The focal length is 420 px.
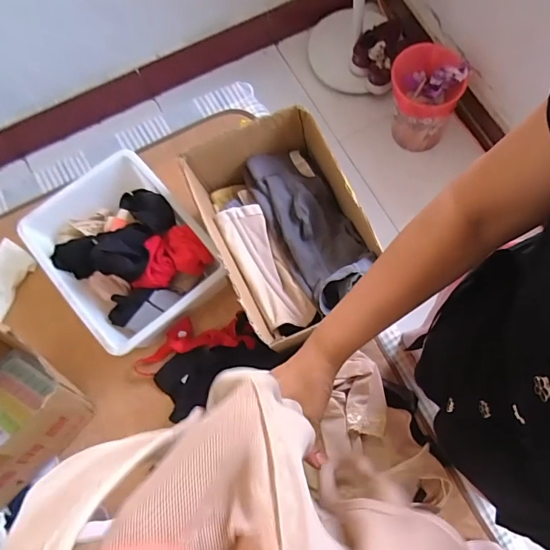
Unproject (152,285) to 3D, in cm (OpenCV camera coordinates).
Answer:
(-23.1, 2.9, 90.1)

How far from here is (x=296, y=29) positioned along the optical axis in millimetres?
1637

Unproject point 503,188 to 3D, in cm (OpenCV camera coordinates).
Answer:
(19.0, -7.1, 32.7)

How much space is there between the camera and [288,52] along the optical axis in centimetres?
168.7

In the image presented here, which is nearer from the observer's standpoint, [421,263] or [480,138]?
[421,263]

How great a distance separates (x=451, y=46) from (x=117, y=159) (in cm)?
109.8

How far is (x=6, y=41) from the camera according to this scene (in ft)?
4.837

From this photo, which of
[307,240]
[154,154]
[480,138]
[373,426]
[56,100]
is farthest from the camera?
[56,100]

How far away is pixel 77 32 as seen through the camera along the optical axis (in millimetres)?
1584

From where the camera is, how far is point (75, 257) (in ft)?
3.066

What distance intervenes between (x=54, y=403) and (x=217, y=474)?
2.409 feet

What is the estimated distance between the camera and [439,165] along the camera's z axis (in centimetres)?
142.9

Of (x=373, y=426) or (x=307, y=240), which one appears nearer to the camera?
(x=373, y=426)

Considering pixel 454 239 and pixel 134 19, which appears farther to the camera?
pixel 134 19

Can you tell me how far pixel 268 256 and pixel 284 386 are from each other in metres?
0.456

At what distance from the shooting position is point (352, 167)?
1.490 metres

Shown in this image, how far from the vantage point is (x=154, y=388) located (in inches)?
35.21

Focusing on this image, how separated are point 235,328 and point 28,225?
0.454m

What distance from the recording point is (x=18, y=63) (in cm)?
151.7

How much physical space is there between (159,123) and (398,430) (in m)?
0.920

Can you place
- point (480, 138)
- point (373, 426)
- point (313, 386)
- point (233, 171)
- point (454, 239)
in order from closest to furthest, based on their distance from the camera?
point (454, 239), point (313, 386), point (373, 426), point (233, 171), point (480, 138)

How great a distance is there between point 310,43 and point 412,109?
1.910ft

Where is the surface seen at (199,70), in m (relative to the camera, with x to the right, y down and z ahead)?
(-0.238, -0.711, 1.670)
